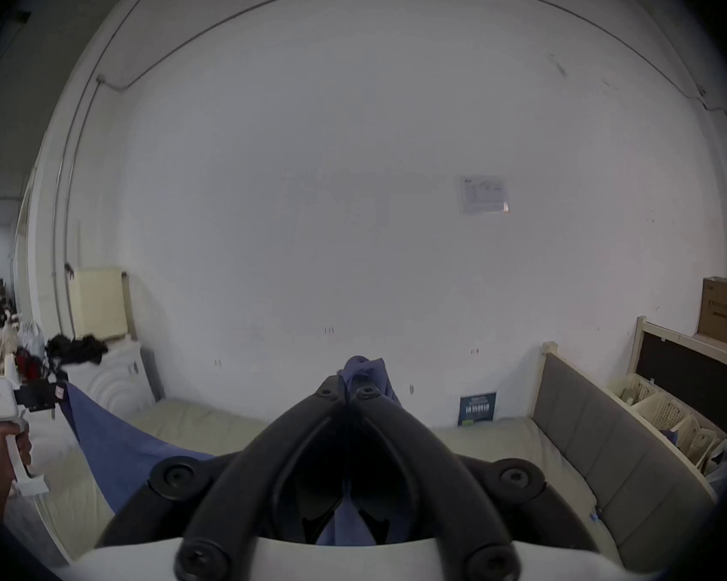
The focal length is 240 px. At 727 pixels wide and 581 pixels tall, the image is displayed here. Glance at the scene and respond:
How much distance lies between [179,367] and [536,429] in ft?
5.743

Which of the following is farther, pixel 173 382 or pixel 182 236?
pixel 173 382

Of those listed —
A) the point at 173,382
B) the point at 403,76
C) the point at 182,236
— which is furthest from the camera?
the point at 173,382

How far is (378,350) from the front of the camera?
999mm

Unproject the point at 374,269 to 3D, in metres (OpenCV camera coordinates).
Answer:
(0.045, -0.082, 0.961)

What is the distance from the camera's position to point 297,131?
2.914 ft

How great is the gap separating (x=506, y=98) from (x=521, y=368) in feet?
4.340

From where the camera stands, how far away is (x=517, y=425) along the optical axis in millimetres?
825

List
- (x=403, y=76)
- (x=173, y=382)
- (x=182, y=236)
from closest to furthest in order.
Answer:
(x=403, y=76) → (x=182, y=236) → (x=173, y=382)

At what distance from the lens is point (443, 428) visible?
0.967 m

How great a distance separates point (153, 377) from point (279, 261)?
1156 mm

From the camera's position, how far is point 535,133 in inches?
32.76

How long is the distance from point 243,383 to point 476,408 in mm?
1123

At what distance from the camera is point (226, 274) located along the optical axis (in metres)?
0.973

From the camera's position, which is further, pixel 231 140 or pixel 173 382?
pixel 173 382

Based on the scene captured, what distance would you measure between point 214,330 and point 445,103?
5.004ft

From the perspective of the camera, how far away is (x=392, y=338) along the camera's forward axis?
992mm

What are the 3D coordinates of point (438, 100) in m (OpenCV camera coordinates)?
(0.361, -0.859, 0.849)

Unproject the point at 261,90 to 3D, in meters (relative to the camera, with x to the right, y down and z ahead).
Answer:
(-0.496, -0.988, 0.852)

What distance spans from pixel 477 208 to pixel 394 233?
0.381m

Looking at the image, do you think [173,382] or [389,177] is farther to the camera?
[173,382]

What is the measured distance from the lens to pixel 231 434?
2.950ft

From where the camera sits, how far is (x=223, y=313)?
994 mm
